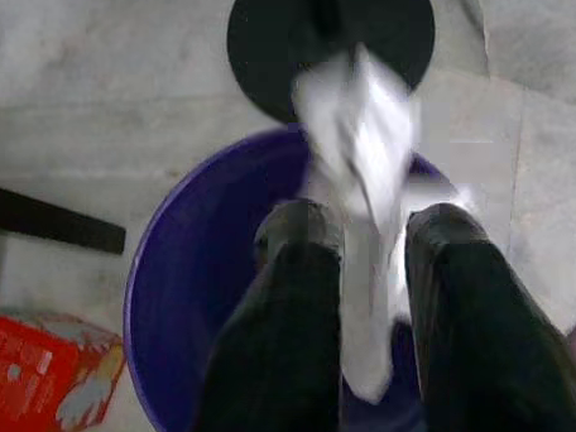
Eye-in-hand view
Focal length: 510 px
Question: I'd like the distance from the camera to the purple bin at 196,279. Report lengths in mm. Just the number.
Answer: 443

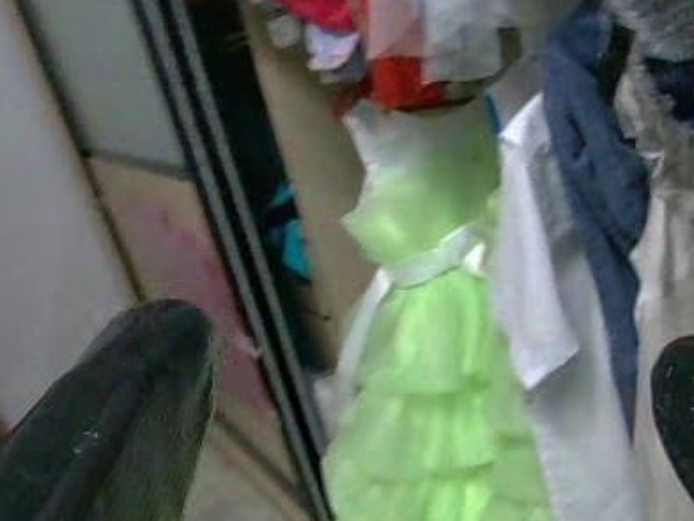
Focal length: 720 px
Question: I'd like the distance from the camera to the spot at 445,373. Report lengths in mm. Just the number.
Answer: 719

